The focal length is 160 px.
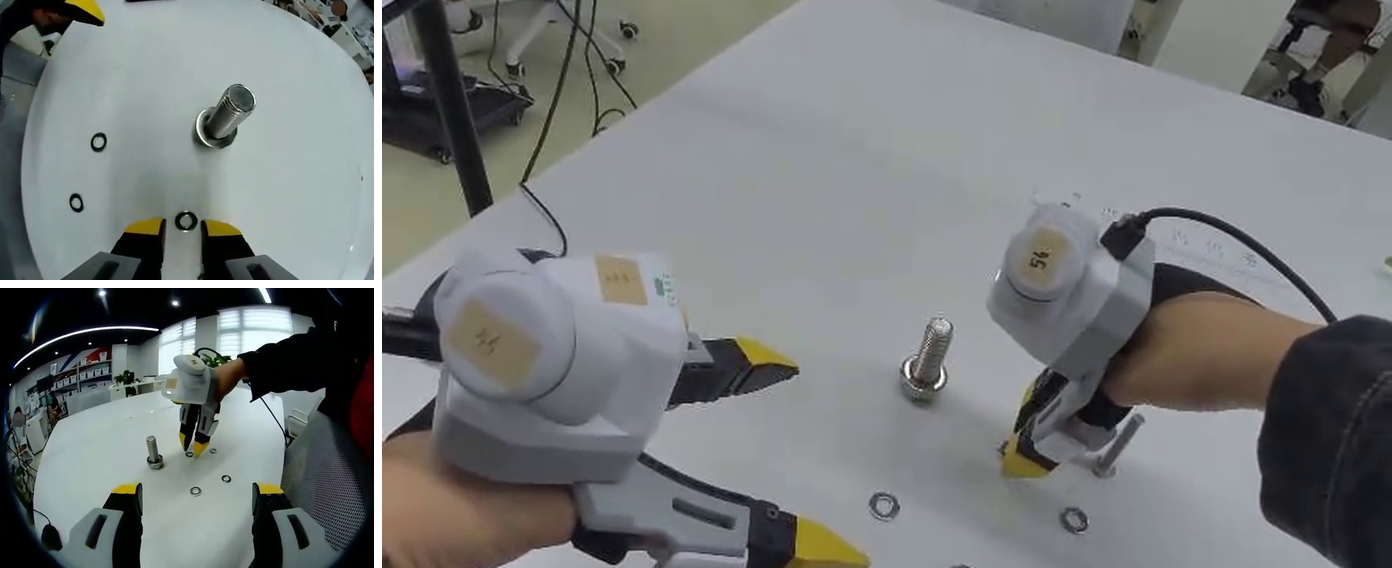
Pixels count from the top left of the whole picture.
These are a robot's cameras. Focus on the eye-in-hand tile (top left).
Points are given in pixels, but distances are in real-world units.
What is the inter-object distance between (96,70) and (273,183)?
0.763ft

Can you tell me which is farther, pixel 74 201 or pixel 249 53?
pixel 249 53

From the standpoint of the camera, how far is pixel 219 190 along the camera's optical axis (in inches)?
5.02

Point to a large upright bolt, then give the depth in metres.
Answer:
(225,114), 0.087 metres

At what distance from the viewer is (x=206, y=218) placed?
0.395 ft

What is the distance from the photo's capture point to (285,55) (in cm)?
18.7

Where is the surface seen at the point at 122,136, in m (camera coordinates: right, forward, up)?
(-0.059, 0.133, 0.004)

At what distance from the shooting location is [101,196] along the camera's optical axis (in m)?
0.117

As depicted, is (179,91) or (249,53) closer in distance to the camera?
(179,91)

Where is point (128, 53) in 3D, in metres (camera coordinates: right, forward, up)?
(-0.068, 0.160, 0.109)

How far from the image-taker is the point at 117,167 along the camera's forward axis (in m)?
0.125

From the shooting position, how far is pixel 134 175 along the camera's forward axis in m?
0.125

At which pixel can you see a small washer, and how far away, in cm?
(185, 221), 11.8 cm

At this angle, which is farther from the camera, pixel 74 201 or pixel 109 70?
pixel 109 70

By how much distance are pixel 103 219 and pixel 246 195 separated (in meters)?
0.132

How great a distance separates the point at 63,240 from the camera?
0.099m

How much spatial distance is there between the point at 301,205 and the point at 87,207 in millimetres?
225

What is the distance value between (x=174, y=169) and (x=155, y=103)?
2.53 inches

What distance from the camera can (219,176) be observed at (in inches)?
5.14
